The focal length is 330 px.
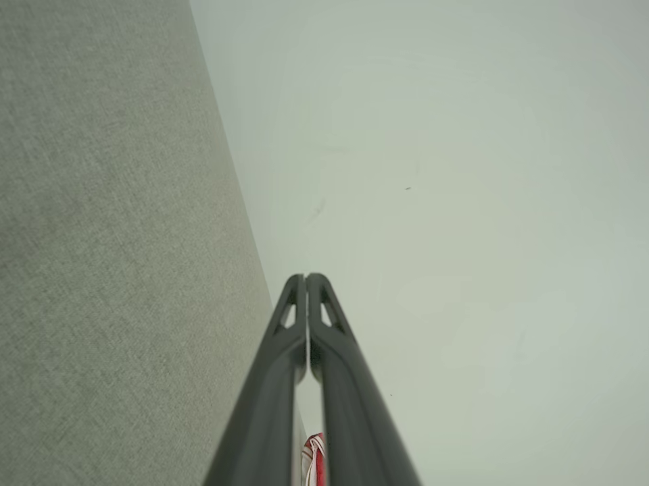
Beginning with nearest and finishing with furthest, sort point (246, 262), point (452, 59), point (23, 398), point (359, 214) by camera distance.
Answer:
point (23, 398) → point (246, 262) → point (452, 59) → point (359, 214)

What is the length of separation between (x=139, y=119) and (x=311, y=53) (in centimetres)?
33.7

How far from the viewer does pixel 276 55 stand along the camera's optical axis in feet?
1.493

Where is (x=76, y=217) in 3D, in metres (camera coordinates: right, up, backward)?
(-0.114, 0.012, -0.142)

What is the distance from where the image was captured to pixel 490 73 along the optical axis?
0.435 meters

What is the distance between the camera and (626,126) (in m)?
0.442

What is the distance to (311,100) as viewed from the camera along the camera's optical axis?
484 millimetres

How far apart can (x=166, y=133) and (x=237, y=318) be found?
16.6 centimetres

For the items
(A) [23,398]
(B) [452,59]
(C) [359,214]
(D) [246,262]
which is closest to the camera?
(A) [23,398]

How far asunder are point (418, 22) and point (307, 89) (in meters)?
0.166

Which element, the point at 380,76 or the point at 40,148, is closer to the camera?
the point at 40,148

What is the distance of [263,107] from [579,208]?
48.5 cm

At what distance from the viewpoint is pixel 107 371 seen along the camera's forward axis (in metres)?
0.151

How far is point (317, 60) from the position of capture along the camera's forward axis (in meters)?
0.456

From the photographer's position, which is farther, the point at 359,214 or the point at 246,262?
the point at 359,214

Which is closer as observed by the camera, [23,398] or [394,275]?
[23,398]

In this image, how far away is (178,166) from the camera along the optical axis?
0.226 m

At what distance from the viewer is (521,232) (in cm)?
52.4

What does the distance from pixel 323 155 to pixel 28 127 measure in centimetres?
42.5

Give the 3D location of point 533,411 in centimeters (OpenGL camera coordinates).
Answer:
(41.1, -33.3, -68.3)

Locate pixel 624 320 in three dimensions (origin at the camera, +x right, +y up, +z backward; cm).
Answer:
(49.7, -13.0, -57.5)

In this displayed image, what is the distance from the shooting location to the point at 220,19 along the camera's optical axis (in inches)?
17.25

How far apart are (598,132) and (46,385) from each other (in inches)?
23.90
